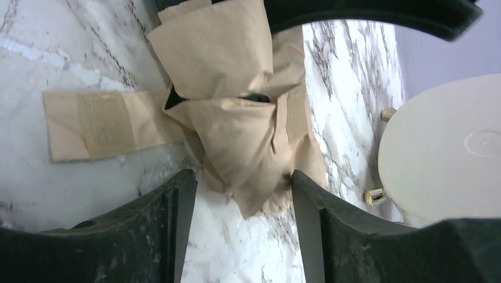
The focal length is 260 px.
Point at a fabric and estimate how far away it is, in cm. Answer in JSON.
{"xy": [227, 62], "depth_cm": 10.5}
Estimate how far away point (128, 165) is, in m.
0.130
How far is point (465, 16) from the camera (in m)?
0.076
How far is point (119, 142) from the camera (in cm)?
12.7
